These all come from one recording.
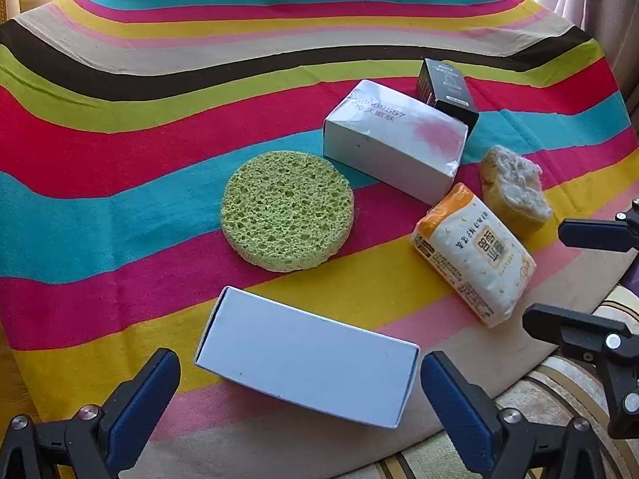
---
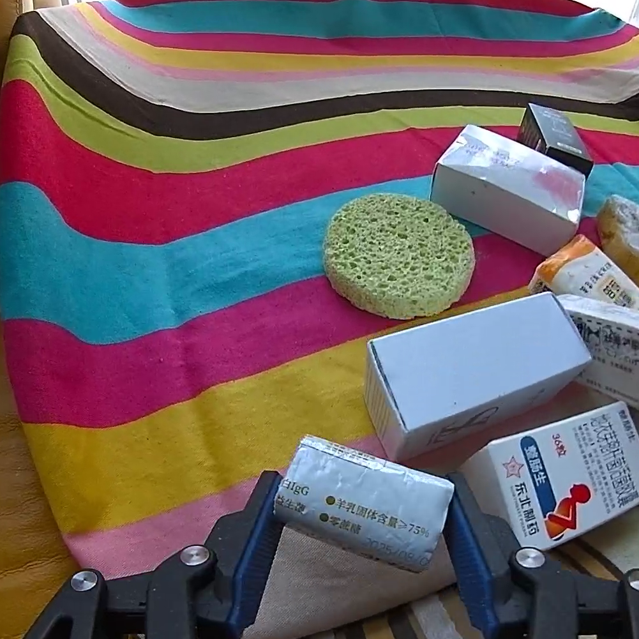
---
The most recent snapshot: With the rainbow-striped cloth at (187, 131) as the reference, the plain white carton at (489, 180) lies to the right in the picture.
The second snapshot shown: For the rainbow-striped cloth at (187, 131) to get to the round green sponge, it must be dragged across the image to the right.
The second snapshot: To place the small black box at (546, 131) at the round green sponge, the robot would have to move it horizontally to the left in the image.
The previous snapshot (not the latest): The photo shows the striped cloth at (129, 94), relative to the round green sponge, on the left.
